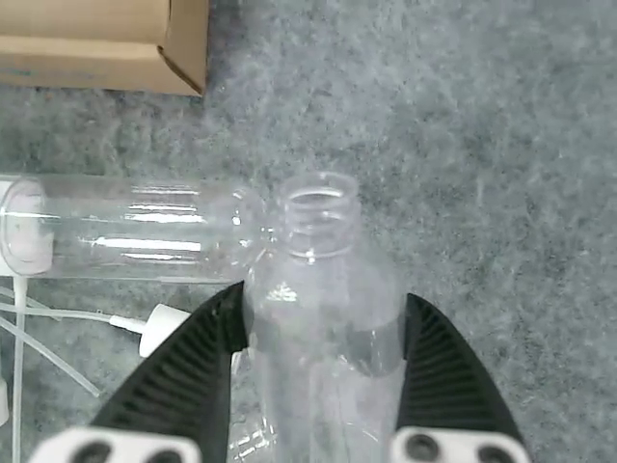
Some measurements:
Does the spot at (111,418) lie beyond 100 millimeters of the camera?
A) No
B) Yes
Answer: A)
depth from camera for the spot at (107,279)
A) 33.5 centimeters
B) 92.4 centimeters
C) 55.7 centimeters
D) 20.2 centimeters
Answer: D)
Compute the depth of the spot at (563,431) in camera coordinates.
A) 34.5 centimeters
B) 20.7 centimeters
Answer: B)
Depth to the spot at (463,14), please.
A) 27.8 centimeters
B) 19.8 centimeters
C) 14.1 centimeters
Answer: B)
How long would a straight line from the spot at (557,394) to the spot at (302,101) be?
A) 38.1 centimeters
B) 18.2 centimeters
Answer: B)
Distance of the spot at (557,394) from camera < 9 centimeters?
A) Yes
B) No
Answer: B)
